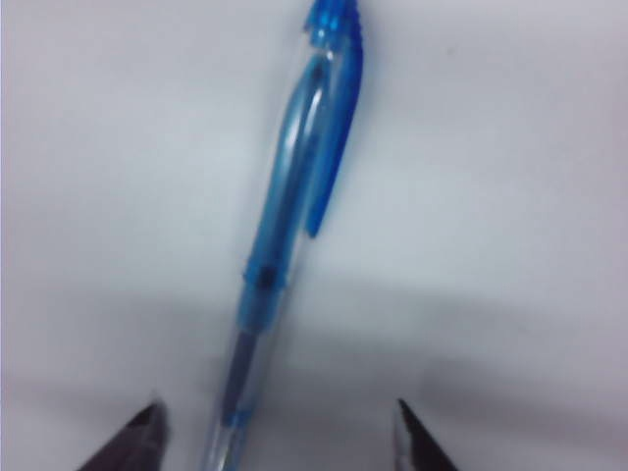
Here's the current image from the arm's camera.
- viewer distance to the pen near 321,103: 10.2 cm
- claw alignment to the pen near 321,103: right: 0.8 cm, up: 5.4 cm
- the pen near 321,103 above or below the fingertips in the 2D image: above
